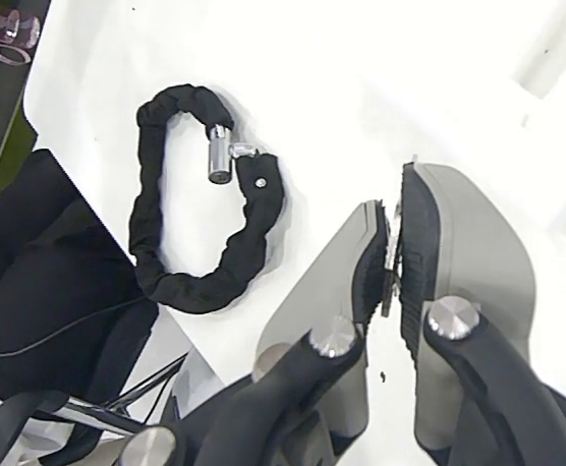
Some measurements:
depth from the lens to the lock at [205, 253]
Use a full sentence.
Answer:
From the viewpoint of this photo, the lock at [205, 253] is 47.7 cm away.
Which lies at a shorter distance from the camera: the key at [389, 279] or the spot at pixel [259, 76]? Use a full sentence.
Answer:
Of the key at [389, 279] and the spot at pixel [259, 76], the lower depth value goes to the key at [389, 279].
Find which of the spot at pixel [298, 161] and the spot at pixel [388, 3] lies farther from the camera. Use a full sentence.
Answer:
When the spot at pixel [298, 161] and the spot at pixel [388, 3] are compared by camera distance, the farther is the spot at pixel [298, 161].
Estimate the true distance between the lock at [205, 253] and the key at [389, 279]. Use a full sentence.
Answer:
Measured point to point, the lock at [205, 253] and the key at [389, 279] are 37.5 cm apart.
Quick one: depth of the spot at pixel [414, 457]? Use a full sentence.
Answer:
The camera is separated from the spot at pixel [414, 457] by 32.8 cm.
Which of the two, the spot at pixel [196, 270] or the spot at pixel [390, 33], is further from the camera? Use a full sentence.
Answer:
Of the two, the spot at pixel [196, 270] and the spot at pixel [390, 33], the farther is the spot at pixel [196, 270].
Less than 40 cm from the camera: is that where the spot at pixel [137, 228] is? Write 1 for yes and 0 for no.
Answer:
0
